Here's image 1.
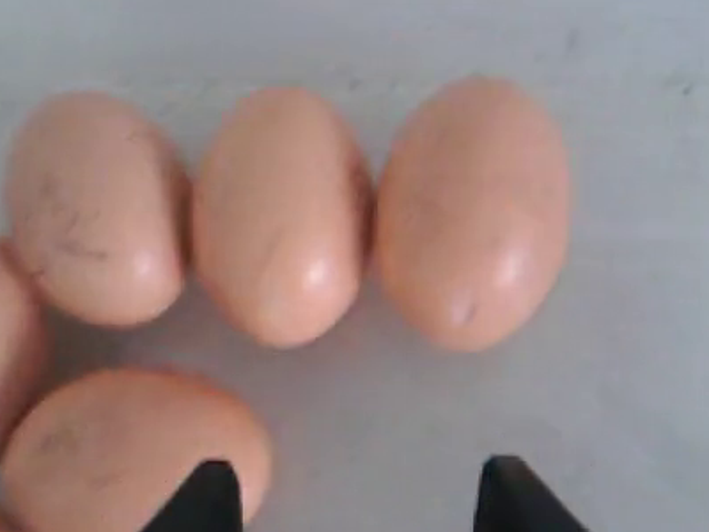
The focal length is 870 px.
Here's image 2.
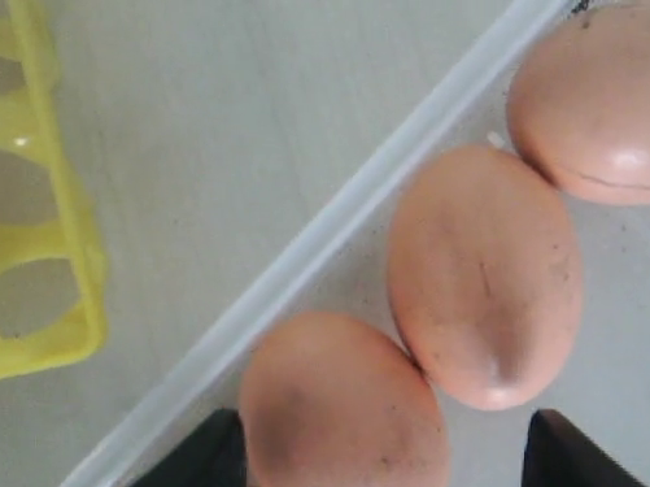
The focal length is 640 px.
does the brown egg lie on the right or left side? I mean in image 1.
right
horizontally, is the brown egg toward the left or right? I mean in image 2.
right
